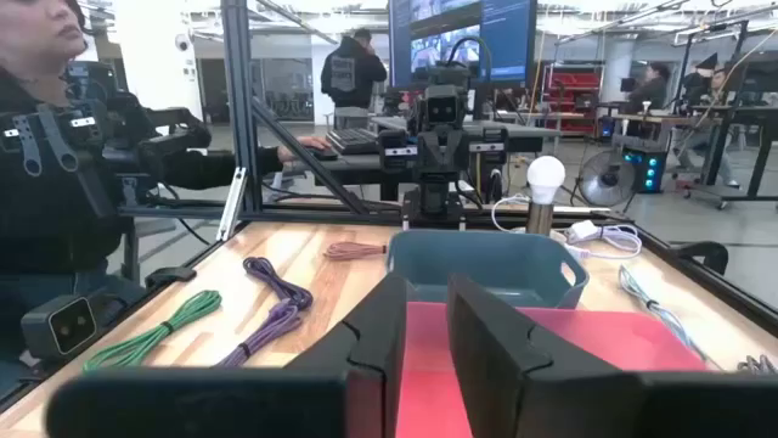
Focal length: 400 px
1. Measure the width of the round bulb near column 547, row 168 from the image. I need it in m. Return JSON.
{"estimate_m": 0.052}
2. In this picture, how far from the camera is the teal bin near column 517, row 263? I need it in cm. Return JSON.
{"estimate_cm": 49.7}
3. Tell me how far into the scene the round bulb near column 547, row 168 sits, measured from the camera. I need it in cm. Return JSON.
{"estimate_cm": 61.4}
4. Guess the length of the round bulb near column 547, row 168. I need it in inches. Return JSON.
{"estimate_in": 2.9}
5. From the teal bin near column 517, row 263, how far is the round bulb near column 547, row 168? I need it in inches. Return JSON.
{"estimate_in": 7.8}
